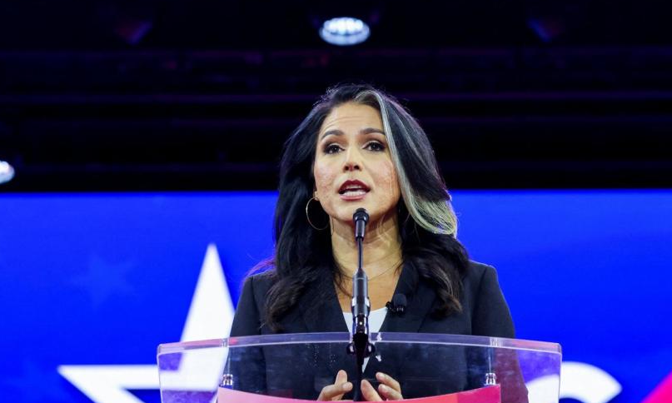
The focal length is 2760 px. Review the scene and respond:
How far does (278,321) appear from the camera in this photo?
4521mm

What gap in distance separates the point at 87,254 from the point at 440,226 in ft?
19.1

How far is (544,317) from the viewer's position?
33.3 ft

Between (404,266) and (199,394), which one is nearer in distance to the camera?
(199,394)

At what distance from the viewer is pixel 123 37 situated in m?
9.46

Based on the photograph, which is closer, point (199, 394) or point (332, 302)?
point (199, 394)

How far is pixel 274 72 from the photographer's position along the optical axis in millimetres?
10059

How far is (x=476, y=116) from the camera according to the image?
34.5 ft

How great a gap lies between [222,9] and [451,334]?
532 centimetres

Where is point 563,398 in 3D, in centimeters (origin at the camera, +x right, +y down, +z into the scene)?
(80, 69, 975)

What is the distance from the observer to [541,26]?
9.31 metres

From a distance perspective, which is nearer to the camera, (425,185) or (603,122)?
(425,185)

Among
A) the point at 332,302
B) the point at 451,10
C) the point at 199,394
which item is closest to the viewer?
the point at 199,394

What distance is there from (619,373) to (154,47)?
6.69 feet

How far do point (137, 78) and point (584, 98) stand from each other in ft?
5.36

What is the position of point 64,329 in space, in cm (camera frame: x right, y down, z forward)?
(-100, 47, 1022)

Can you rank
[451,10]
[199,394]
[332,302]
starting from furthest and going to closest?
[451,10] → [332,302] → [199,394]

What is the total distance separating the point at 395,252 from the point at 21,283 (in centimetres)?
587

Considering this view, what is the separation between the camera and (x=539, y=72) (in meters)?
9.98

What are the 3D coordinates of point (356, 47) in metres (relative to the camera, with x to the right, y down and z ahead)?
(0.07, -0.54, 9.66)

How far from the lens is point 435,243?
4692 millimetres

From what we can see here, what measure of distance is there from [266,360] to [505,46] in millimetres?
6133

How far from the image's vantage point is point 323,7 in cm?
912
